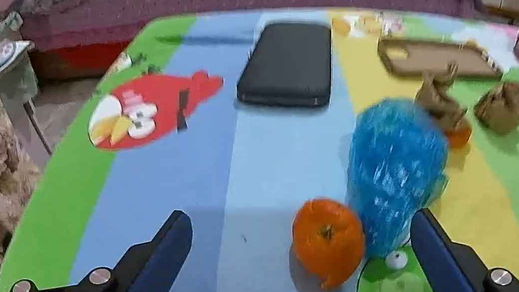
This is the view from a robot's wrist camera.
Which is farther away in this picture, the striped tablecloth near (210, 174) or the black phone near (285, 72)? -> I think the black phone.
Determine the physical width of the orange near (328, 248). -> That'd be about 3.8 cm.
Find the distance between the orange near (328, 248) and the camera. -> Estimated at 13.7 cm.
